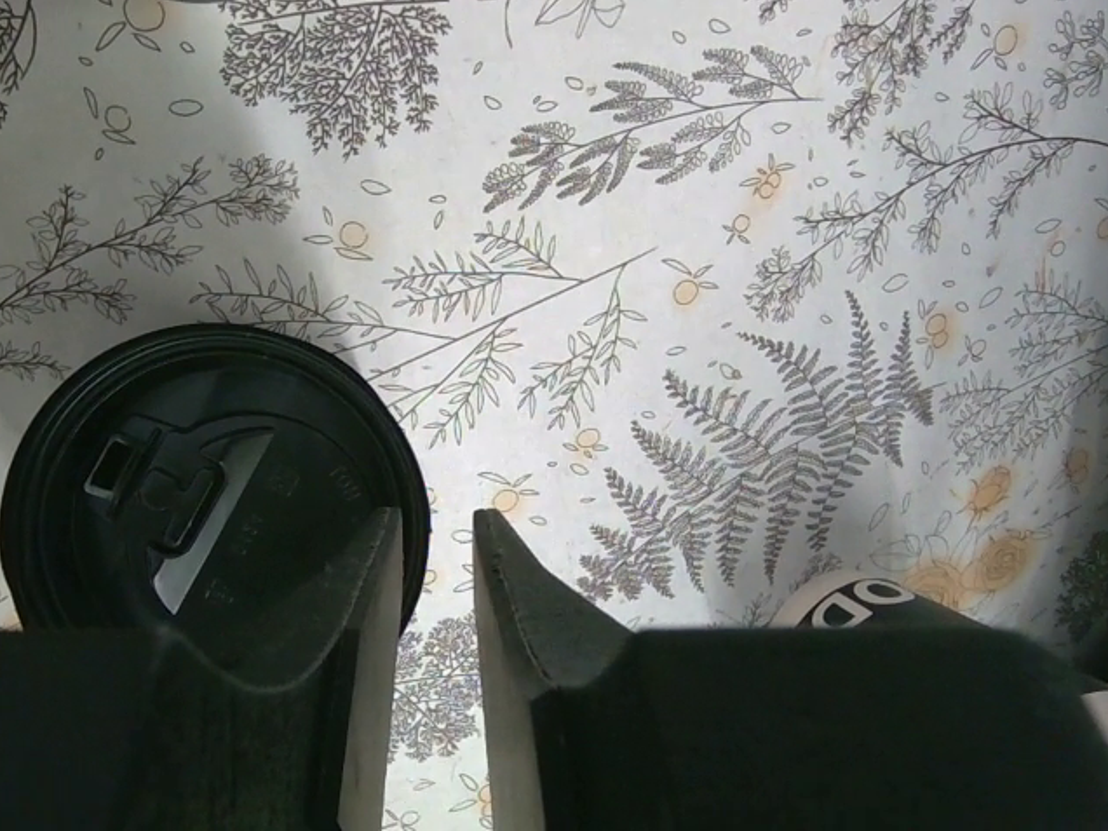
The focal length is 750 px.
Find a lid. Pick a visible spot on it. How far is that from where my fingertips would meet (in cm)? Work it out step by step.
Where the fingertips would meet: pixel (440, 515), depth ≈ 14.9 cm
Lid: pixel (215, 452), depth ≈ 17.7 cm
Forward = object depth - fingertip depth = 17.7 - 14.9 = 2.8 cm
Right of the fingertips ≈ -5.4 cm
Down from the fingertips ≈ -1.1 cm
Straight-line distance = sqrt(forward^2 + right^2 + down^2) = sqrt(2.8^2 + (-5.4)^2 + (-1.1)^2) = 6.2 cm
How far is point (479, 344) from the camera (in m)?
0.227
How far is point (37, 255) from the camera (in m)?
0.188
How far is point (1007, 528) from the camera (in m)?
0.314
